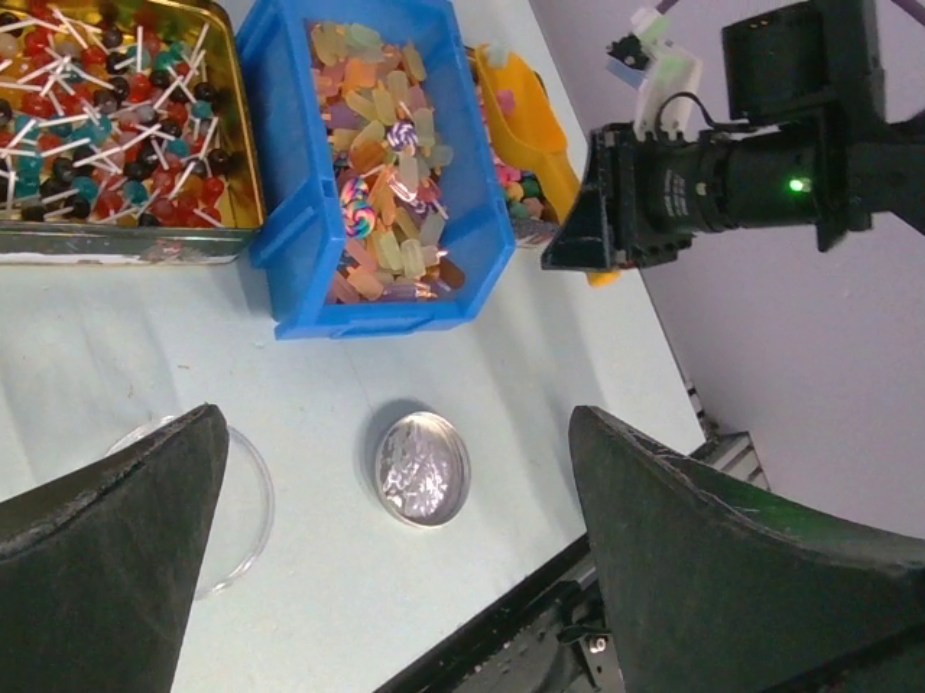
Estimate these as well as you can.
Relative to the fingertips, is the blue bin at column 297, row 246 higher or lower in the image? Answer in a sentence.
The blue bin at column 297, row 246 is higher in the image.
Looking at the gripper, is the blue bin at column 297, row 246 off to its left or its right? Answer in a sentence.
Measured against the claw, the blue bin at column 297, row 246 lies left.
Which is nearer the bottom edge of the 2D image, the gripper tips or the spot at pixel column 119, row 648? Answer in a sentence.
The spot at pixel column 119, row 648 is closer to the bottom edge than the gripper tips.
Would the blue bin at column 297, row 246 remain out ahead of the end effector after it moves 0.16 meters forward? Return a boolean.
True
